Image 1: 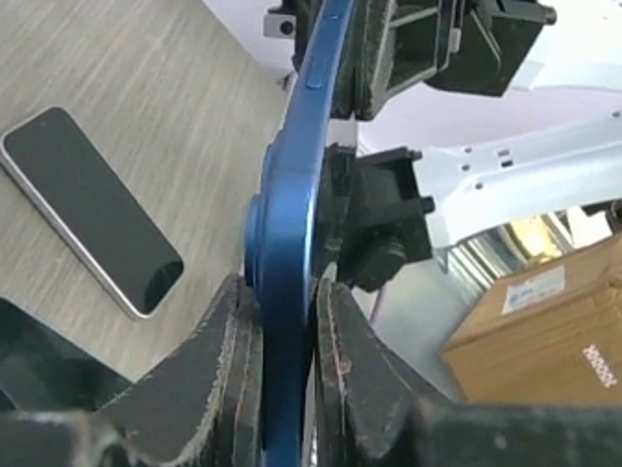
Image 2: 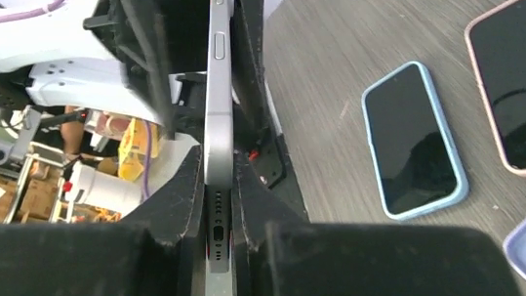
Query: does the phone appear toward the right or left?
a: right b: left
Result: a: right
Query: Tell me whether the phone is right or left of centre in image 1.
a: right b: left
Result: b: left
